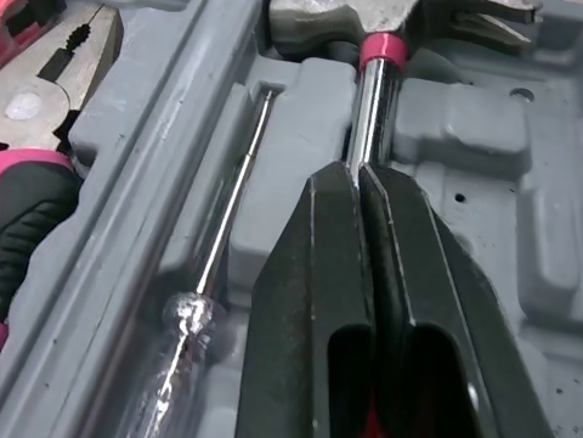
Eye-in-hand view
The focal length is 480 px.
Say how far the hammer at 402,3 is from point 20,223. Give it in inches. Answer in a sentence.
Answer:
It's about 4.2 inches.
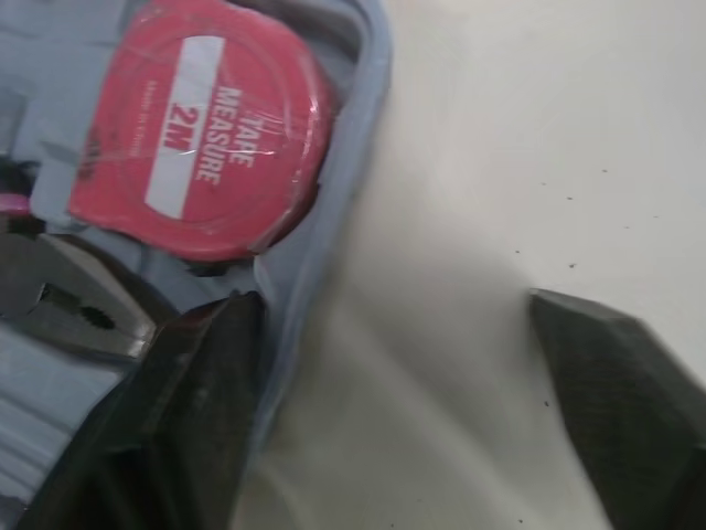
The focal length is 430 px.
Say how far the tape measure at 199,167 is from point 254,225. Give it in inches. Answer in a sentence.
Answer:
It's about 0.6 inches.
